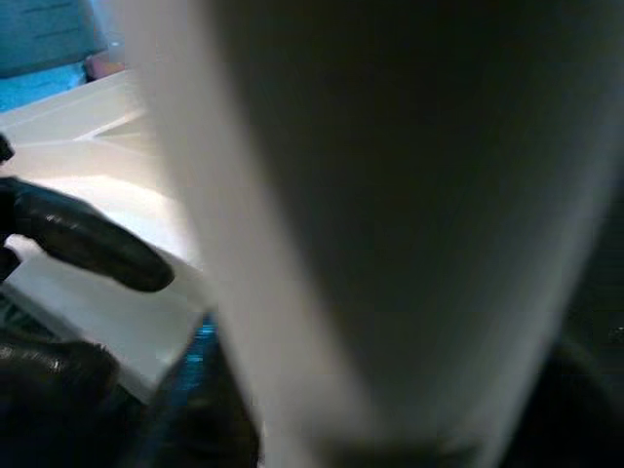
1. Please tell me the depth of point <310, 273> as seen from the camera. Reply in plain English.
7.4 cm from the camera.
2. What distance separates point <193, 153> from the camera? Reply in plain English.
Somewhere near 7.8 cm.
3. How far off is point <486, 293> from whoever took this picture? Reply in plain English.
Close to 7.4 cm.
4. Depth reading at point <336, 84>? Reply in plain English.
6.3 cm from the camera.
